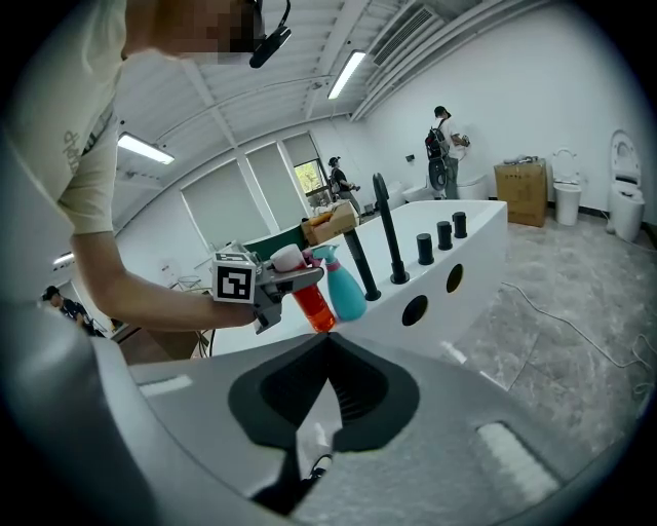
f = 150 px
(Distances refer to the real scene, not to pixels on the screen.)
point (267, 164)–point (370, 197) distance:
2.60 metres
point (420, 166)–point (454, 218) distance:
3.25 metres
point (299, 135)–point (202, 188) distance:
2.53 metres
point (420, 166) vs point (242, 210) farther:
point (242, 210)
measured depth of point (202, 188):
2.74 metres
